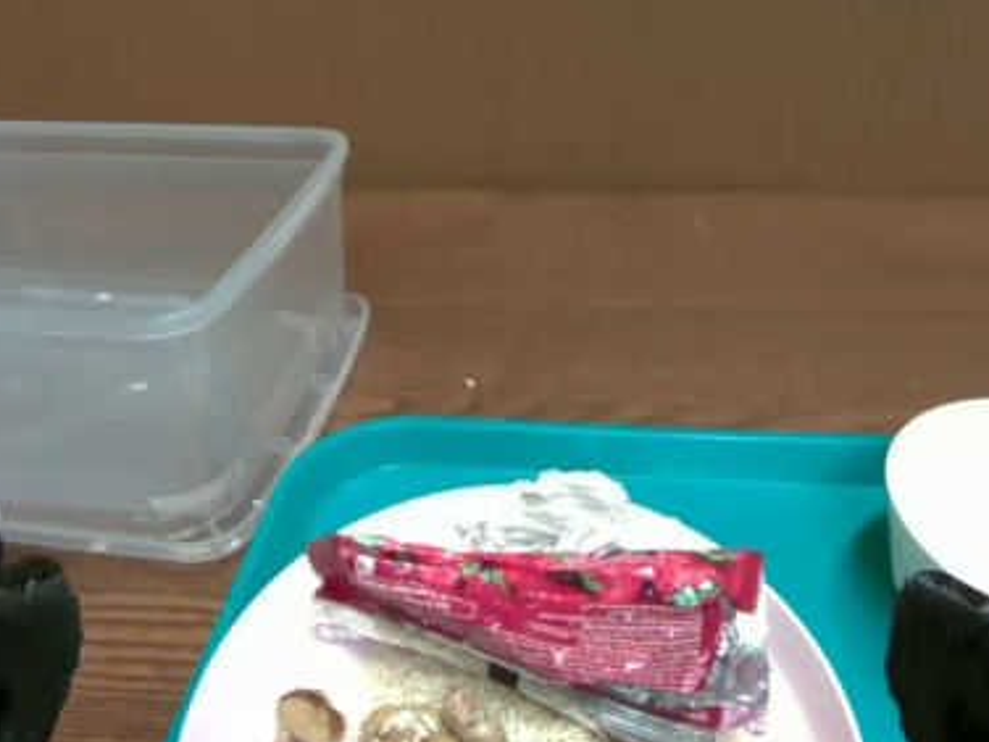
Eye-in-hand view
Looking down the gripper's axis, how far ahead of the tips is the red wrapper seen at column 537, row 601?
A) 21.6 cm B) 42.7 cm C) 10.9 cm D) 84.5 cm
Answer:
C) 10.9 cm
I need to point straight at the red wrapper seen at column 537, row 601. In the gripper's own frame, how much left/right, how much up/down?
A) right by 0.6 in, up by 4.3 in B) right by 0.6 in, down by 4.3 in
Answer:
B) right by 0.6 in, down by 4.3 in
